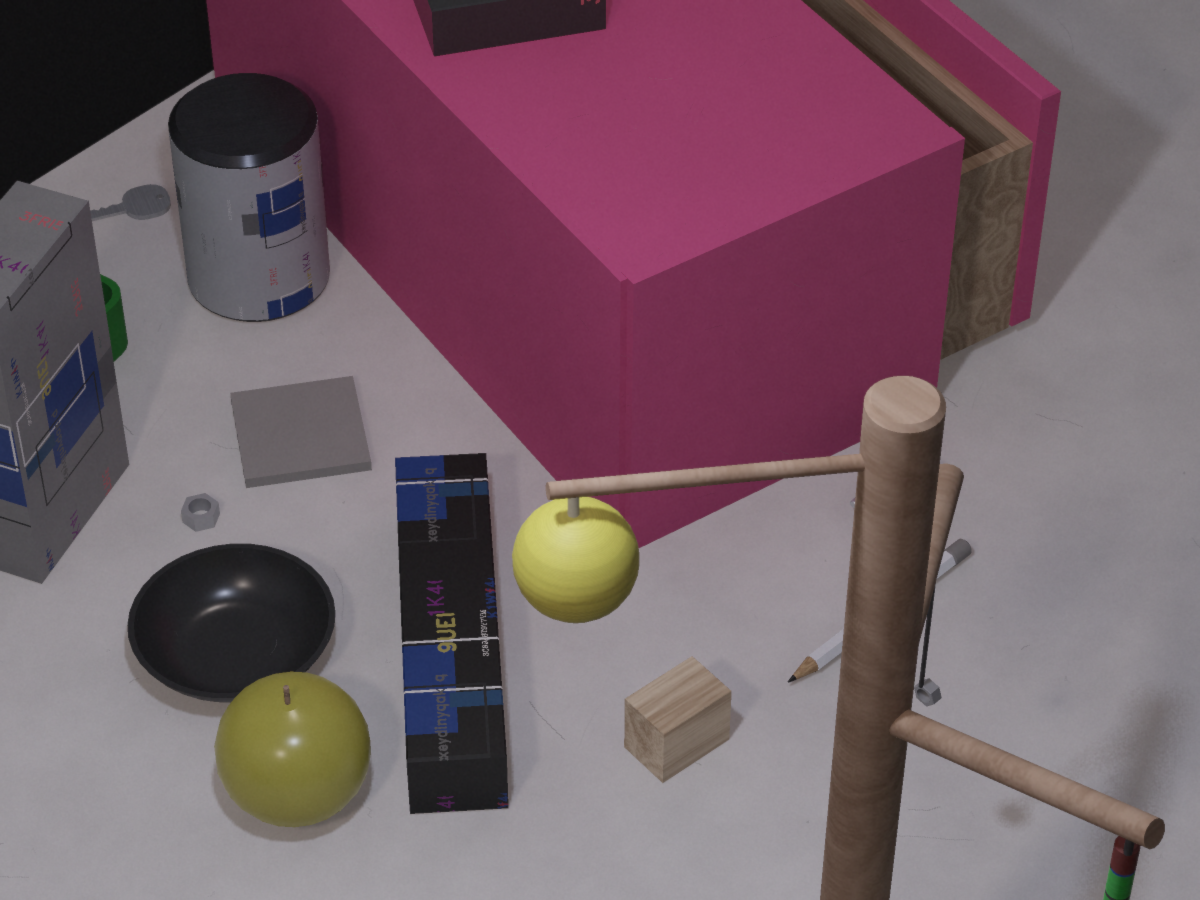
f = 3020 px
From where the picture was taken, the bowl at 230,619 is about 1.40m away.
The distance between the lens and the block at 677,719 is 1.32m.
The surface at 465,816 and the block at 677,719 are 0.10m apart.
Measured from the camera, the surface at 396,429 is 1.50m away.
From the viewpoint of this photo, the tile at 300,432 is 1.49m away.
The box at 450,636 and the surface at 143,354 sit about 0.28m from each other.
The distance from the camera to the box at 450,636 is 1.35m.
